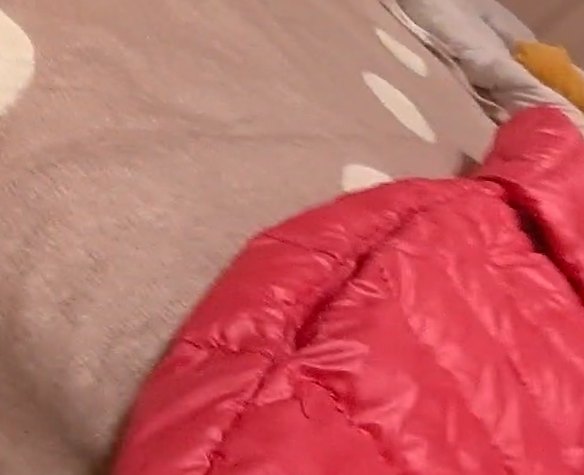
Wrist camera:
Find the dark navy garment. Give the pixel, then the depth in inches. This image doesn't seem to have a dark navy garment in it.
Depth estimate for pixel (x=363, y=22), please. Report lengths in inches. 18.7 inches
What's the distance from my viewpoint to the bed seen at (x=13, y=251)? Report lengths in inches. 4.1 inches
